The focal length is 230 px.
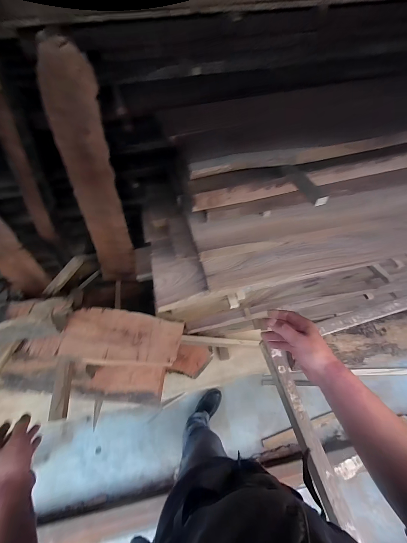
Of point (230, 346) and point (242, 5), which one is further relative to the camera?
point (230, 346)

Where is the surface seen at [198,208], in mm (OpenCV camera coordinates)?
(-15, -195, 728)

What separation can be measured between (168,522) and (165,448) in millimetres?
973

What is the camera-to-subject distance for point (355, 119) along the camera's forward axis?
2.338 feet

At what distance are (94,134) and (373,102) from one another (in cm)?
94.5

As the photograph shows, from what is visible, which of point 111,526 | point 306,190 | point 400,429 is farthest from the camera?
point 111,526

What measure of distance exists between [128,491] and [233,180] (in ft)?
4.907

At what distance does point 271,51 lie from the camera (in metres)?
0.971

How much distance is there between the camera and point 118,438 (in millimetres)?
1264

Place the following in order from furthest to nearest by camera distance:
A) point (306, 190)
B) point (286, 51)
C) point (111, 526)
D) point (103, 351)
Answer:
point (111, 526) → point (286, 51) → point (103, 351) → point (306, 190)

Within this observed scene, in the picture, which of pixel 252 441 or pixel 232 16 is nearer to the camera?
pixel 232 16

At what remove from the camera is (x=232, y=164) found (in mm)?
680

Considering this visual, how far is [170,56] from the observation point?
2.929 feet

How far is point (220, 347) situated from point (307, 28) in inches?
58.00

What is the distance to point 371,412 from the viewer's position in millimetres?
354

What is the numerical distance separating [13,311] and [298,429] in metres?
0.954

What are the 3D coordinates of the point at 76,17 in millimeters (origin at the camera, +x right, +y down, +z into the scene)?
(-428, -854, 790)

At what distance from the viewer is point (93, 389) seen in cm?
95.0

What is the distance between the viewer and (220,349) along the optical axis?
1.311 meters

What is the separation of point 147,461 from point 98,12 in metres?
1.933

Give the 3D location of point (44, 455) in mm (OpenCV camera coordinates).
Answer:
(-768, 887, 1135)

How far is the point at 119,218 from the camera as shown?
1178 mm
